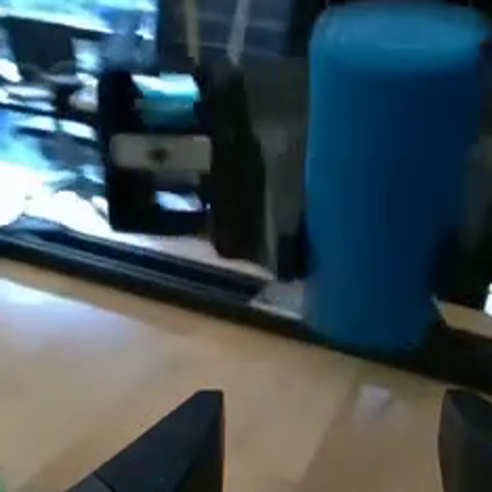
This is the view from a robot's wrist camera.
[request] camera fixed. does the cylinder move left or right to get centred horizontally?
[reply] Left.
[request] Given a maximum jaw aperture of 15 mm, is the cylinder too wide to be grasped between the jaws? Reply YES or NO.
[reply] YES.
